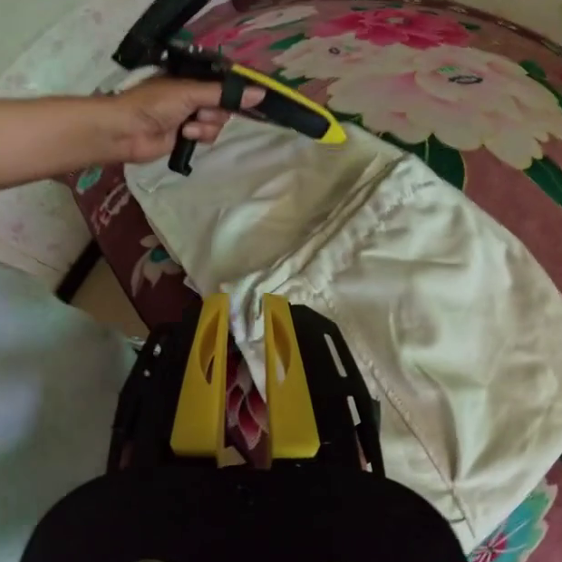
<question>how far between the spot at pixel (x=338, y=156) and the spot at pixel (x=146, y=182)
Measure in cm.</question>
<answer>34.5 centimeters</answer>
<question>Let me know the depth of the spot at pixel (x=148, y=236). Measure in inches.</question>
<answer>17.9 inches</answer>
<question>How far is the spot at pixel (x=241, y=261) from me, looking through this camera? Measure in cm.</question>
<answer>31.9 centimeters</answer>
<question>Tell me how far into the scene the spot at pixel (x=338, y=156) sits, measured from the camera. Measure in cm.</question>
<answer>32.7 centimeters</answer>
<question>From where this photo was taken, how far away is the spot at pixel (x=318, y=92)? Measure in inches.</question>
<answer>19.8 inches</answer>
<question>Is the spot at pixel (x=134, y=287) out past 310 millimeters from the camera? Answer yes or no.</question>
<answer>yes</answer>
